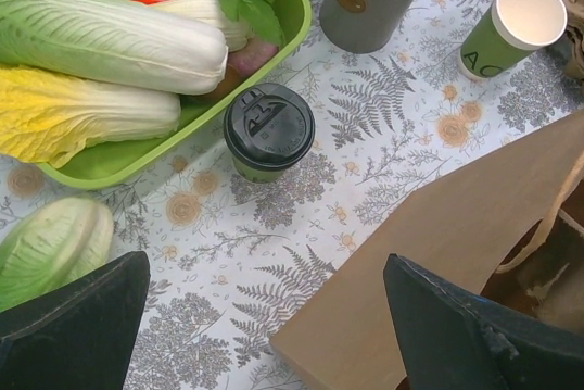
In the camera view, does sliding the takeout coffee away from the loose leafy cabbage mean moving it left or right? Right
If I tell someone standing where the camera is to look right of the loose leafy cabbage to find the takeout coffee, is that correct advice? Yes
